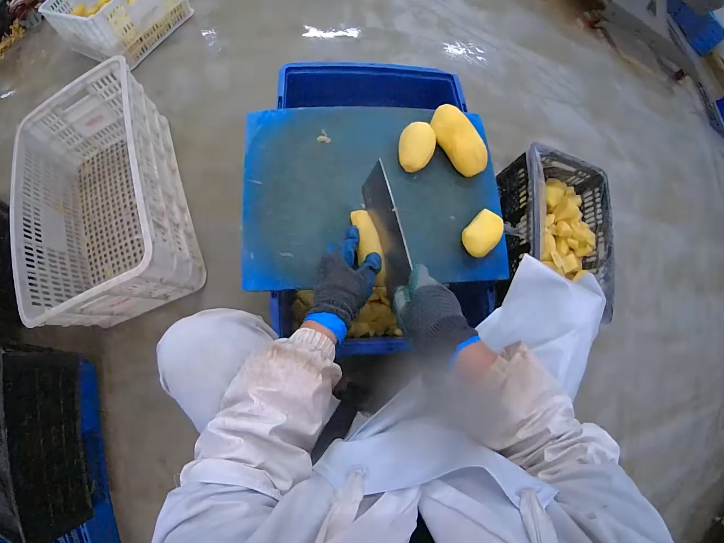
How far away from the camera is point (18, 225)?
0.46 metres

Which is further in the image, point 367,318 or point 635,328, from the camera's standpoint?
point 635,328

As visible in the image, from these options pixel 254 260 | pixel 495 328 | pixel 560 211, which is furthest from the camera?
pixel 560 211

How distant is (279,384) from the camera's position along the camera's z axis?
1.096 feet

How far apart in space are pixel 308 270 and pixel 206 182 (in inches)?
22.26

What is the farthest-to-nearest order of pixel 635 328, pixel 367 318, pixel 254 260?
pixel 635 328, pixel 367 318, pixel 254 260

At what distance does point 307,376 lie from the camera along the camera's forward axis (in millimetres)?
351

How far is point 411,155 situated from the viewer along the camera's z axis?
1.804ft

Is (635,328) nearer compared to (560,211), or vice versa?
(560,211)

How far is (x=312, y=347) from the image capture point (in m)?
0.36

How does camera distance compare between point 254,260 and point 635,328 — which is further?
point 635,328

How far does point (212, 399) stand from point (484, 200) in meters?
0.54

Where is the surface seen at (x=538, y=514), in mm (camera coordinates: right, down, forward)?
(138, 179, 179)

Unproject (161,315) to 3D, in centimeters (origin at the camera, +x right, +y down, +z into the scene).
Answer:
(-50.1, 11.2, 74.4)

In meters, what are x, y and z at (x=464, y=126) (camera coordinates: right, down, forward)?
(0.186, -0.253, 0.543)

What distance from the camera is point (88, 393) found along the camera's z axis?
62.6 centimetres

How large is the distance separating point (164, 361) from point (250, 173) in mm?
339

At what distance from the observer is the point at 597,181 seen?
74.7 centimetres

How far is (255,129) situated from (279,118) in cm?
4.8

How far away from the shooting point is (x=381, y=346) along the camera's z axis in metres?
0.57

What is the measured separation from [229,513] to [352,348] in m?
0.38

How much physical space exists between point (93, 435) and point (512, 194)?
1291 millimetres

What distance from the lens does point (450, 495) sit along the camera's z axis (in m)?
0.21
